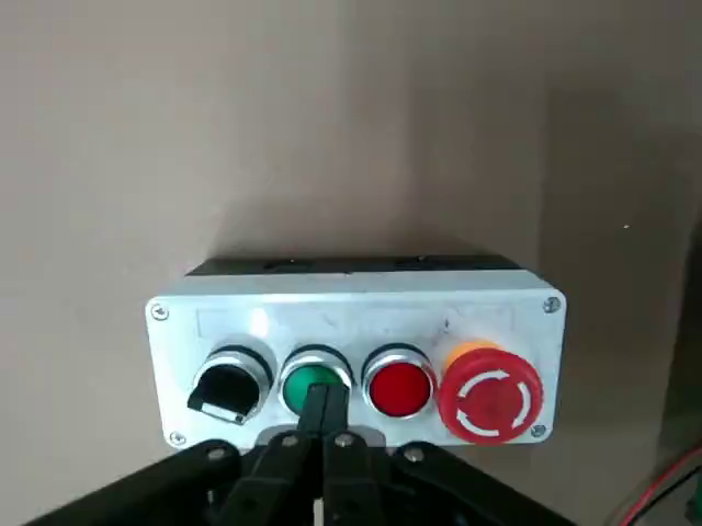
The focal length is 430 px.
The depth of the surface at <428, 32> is 20 centimetres.
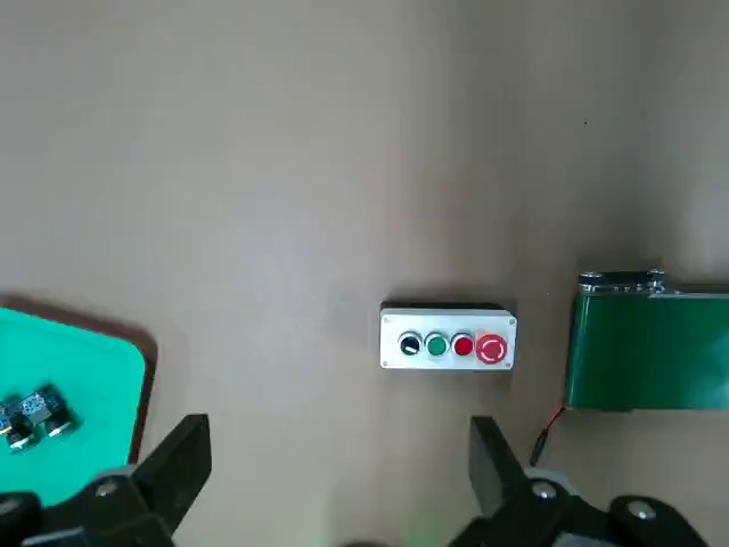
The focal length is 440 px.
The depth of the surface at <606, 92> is 56 centimetres.
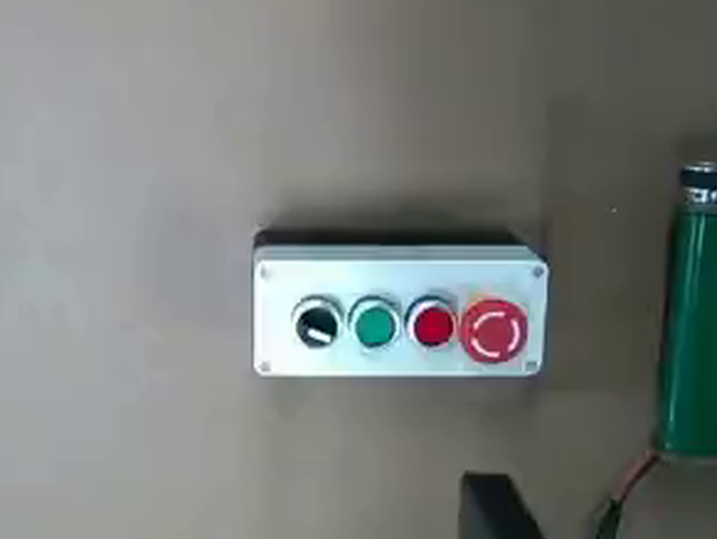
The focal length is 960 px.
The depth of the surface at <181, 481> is 66 centimetres.
